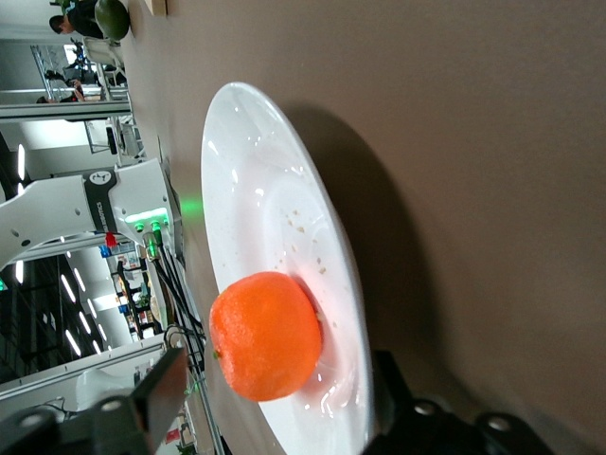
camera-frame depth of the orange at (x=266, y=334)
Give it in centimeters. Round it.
19 centimeters
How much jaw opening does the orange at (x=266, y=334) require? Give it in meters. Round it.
0.06 meters
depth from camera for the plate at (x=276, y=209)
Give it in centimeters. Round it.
23 centimeters
